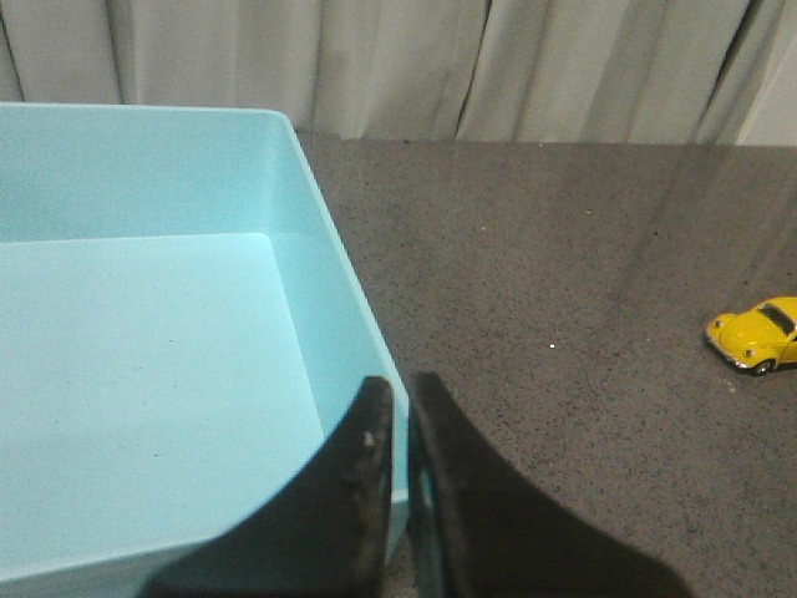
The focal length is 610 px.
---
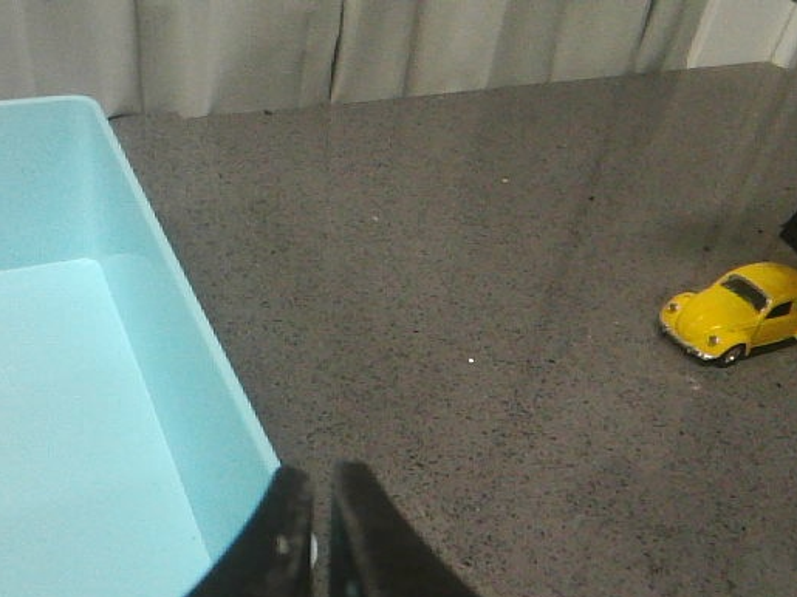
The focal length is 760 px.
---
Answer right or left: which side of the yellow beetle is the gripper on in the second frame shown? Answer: left
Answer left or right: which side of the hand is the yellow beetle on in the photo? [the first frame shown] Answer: right
